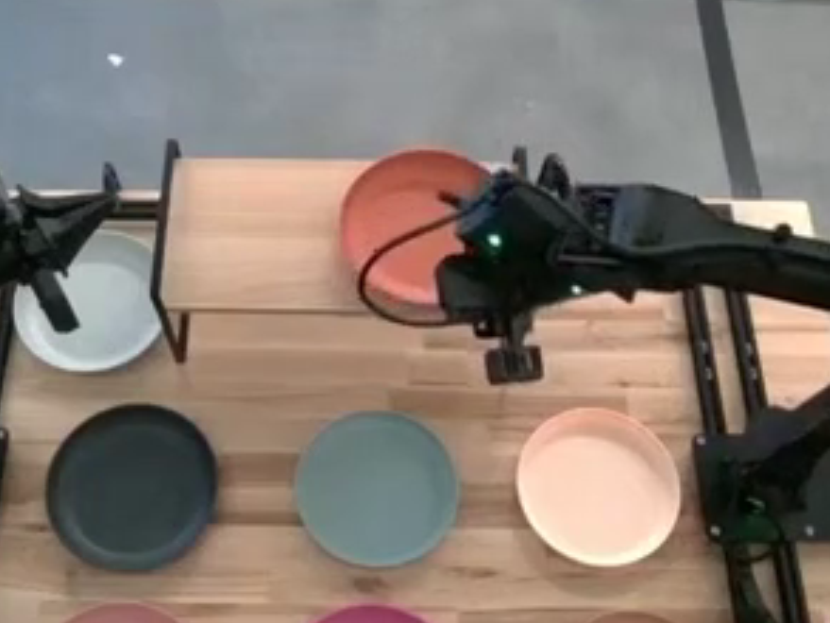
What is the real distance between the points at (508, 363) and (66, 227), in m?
0.405
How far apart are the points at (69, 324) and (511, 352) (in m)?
0.386
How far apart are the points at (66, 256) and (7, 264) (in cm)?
5.5
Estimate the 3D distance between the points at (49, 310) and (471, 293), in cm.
35.2
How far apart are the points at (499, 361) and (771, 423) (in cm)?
31.3
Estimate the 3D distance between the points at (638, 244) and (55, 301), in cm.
45.2
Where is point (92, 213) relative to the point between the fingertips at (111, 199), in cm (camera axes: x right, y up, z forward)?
-1.3, -1.5, -1.8
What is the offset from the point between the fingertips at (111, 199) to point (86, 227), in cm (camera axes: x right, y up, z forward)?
-2.0, -2.7, -1.2
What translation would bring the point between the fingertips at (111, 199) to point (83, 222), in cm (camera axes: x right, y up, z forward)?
-2.0, -2.3, -2.0
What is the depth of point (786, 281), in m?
0.656
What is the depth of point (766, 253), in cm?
66.0
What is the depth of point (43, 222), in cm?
76.1
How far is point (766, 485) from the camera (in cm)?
91.6
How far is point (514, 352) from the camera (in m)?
0.816
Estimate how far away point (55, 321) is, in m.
0.739
